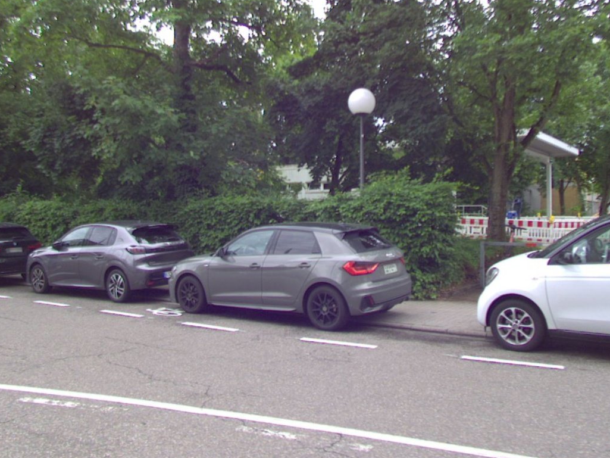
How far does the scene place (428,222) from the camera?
34.2ft

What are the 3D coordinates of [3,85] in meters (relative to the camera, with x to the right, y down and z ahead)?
(-12.86, -5.94, 24.58)

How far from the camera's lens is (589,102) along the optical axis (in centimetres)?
1643

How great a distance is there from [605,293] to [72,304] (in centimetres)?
850

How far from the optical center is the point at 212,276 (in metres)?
9.11

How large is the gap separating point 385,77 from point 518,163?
144 inches

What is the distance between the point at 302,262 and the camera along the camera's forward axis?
8135mm

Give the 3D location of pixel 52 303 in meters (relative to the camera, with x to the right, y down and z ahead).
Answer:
(-4.53, 1.30, 10.55)

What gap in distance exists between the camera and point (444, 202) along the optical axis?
10.5m

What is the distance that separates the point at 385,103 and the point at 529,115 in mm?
6247

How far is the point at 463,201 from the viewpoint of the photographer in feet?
36.2

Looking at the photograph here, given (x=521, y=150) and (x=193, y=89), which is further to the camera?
(x=193, y=89)

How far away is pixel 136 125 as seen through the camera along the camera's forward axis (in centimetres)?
1367

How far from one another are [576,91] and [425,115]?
650 cm

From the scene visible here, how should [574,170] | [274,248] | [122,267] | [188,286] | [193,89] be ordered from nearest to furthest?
[274,248] < [188,286] < [122,267] < [193,89] < [574,170]

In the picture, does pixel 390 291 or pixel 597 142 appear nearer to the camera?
pixel 390 291

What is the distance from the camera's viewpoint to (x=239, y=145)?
14.9 meters

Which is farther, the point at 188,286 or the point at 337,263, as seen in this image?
the point at 188,286

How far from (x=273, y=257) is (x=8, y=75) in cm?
2320

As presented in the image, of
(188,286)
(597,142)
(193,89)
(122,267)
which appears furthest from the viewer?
(597,142)

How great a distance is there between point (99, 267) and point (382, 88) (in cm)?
752

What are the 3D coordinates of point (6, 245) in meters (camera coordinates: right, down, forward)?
(-6.86, 0.35, 13.39)

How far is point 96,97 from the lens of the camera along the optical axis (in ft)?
50.3
